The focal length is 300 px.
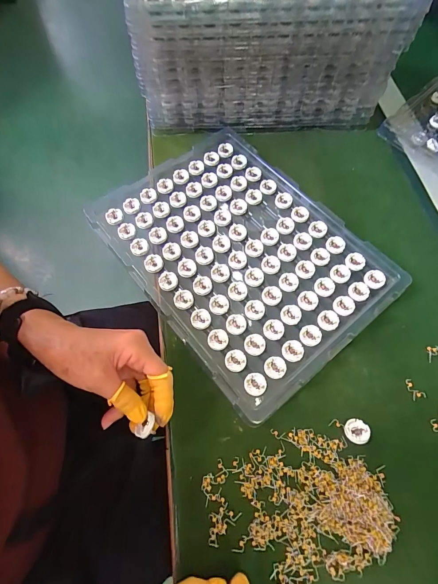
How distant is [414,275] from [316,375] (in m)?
0.18

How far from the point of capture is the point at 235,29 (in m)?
0.36

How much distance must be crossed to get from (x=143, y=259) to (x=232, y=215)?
13.4 centimetres

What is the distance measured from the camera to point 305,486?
290mm

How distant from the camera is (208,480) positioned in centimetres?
29.3

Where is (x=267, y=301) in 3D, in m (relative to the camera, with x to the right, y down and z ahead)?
(0.058, 0.011, 0.362)

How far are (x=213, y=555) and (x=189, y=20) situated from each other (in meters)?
0.55

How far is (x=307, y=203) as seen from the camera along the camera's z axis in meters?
0.42

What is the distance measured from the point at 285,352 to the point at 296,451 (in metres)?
0.10

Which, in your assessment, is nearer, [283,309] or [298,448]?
[298,448]

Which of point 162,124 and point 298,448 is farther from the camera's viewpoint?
point 162,124

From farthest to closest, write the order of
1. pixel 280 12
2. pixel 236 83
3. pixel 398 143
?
1. pixel 398 143
2. pixel 236 83
3. pixel 280 12

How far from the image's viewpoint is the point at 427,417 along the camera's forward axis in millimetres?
316

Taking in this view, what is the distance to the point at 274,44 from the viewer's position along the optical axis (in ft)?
1.24

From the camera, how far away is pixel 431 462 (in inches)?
11.78

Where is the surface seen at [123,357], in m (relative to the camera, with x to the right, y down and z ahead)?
(-0.084, 0.057, 0.268)

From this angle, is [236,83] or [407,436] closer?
[407,436]

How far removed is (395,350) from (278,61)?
1.273 feet

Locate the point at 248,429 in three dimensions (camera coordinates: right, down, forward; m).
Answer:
(0.030, 0.141, 0.313)

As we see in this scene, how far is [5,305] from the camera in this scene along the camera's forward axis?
1.000 ft

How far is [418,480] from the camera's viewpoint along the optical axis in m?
0.29

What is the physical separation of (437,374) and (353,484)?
15.5cm

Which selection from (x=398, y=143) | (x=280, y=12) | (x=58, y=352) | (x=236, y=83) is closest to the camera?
(x=58, y=352)
